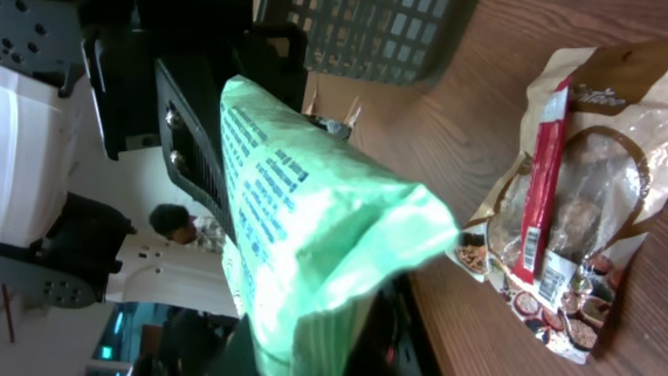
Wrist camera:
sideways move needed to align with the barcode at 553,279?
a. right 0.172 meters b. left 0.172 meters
a
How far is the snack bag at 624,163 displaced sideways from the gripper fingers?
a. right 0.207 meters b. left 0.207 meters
a
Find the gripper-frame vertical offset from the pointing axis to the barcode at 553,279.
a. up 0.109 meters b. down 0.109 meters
b
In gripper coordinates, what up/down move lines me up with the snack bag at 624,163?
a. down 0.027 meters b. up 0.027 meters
a
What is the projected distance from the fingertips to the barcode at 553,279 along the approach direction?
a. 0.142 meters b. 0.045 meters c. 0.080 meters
a
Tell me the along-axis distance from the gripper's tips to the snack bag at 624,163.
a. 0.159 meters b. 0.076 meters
a
